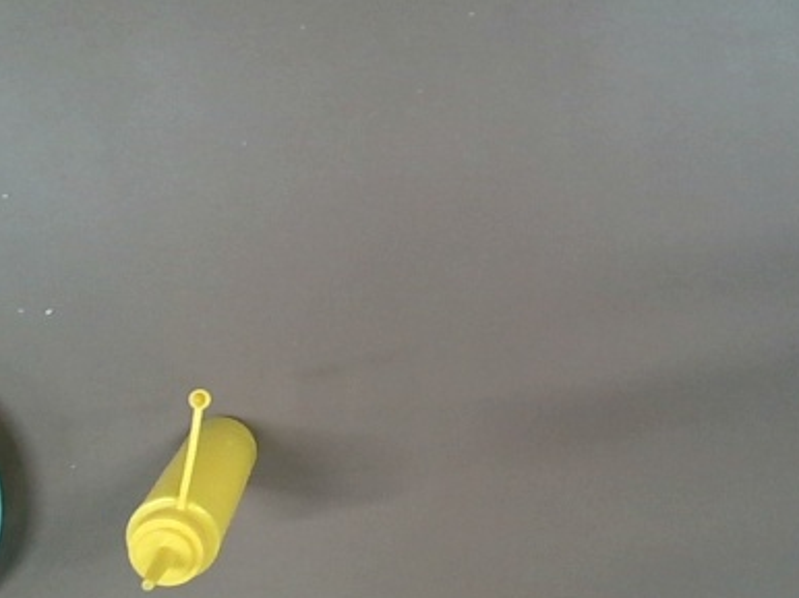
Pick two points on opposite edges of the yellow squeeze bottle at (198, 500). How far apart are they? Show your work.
Physical span ≈ 4.3 cm
Opposite edges: (157, 481), (230, 516)
Apparent span = √((230 − 157)² + (516 − 481)²) = 81 px
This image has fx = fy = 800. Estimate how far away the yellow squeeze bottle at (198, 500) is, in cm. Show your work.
Depth = focal length × physical span / apparent span = 800 × 4.3 / 81 = 42.5 cm
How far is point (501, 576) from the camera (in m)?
0.56
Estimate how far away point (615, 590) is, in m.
0.57
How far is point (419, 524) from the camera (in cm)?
55.4
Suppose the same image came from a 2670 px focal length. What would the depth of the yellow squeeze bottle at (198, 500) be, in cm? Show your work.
Depth = focal length × physical span / apparent span = 2670 × 4.3 / 81 = 141.7 cm
